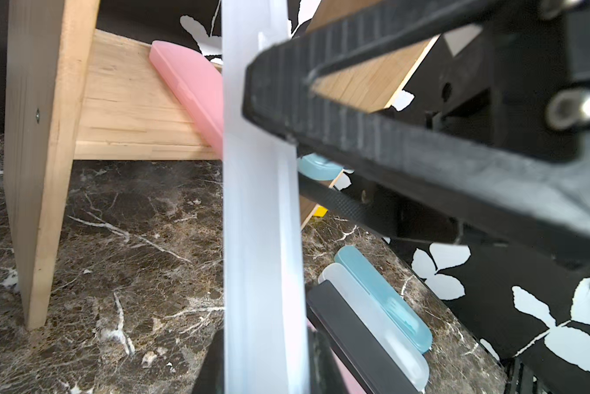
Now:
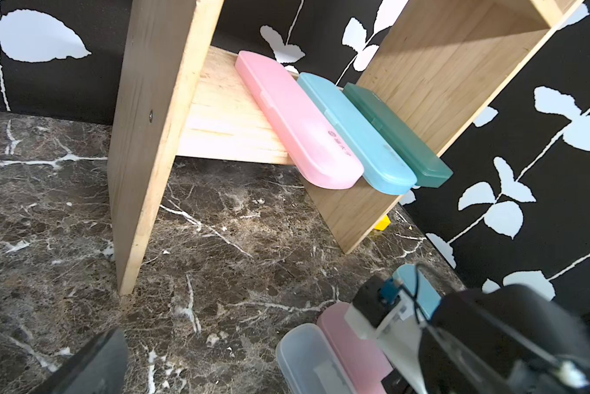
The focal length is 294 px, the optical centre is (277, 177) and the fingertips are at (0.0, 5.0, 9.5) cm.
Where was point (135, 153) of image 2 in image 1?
[26, 161]
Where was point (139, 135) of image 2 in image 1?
[28, 140]
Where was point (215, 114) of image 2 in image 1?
[124, 109]
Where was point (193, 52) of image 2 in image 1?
[74, 35]
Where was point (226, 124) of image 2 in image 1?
[137, 120]
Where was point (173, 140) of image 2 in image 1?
[66, 141]
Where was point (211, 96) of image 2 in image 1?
[119, 90]
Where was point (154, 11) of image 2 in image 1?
out of view
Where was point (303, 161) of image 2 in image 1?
[224, 151]
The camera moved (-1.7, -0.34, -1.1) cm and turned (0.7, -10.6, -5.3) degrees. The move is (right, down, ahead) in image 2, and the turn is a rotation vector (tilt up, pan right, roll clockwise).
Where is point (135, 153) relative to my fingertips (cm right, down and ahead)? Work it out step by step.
Match in image 1: (26, 161)
Lens distortion: small
Corrected for the turn = (26, 161) rotated by (-0.7, 10.6, 5.3) degrees = (110, 148)
Shift in x = 110 - 135 = -25 px
Pixels from centre = 110 - 277 = -167 px
Depth = (focal length * move right - pixels from centre * move ahead) / shift = (294 * (-1.7) - (-167) * (-1.1)) / (-25) = (-499.8 - 183.7) / (-25) = -683.5 / (-25) = 27.3 cm
Right of the camera = (x - centre x) * depth / focal length = (135 - 277) * 27.3 / 294 = -13.2 cm
Down from the camera = (y - centre y) * depth / focal length = (153 - 177) * 27.3 / 294 = -2.2 cm
From the fingertips = (right, down, depth) - fingertips = (-13.2, -2.2, 27.3) - (0.0, 5.0, 9.5) = (-13.2, -7.2, 17.8) cm
If I closed now, would that point be between the fingertips? no
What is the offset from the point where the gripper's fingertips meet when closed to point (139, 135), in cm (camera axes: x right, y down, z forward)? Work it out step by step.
Match in image 1: (28, 140)
Lens distortion: small
Corrected for the turn = (28, 140) rotated by (-0.7, 10.6, 5.3) degrees = (113, 130)
Shift in x = 113 - 139 = -26 px
Pixels from centre = 113 - 277 = -164 px
Depth = (focal length * move right - pixels from centre * move ahead) / shift = (294 * (-1.7) - (-164) * (-1.1)) / (-26) = (-499.8 - 180.4) / (-26) = -680.2 / (-26) = 26.2 cm
Right of the camera ≈ -12.3 cm
Down from the camera ≈ -3.5 cm
From the fingertips = (right, down, depth) - fingertips = (-12.3, -3.5, 26.2) - (0.0, 5.0, 9.5) = (-12.3, -8.5, 16.7) cm
If I closed now, would that point be between the fingertips? no
